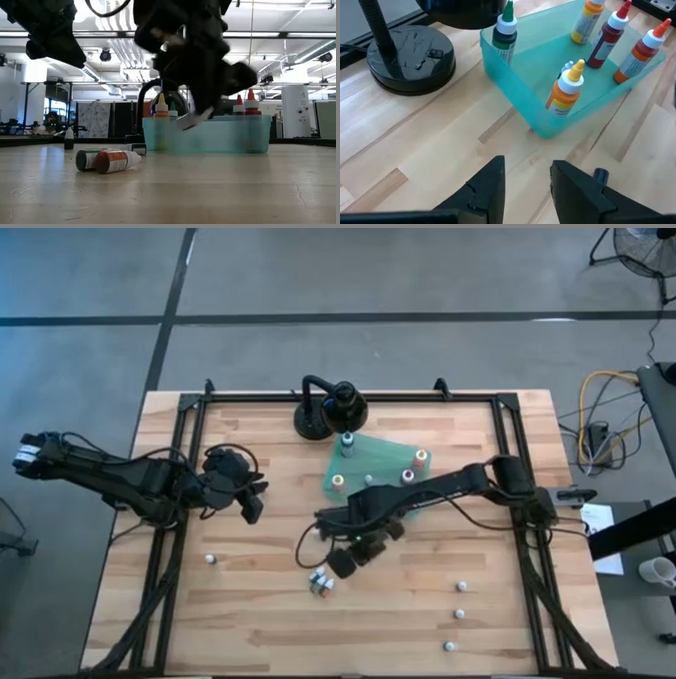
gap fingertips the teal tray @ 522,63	31 centimeters
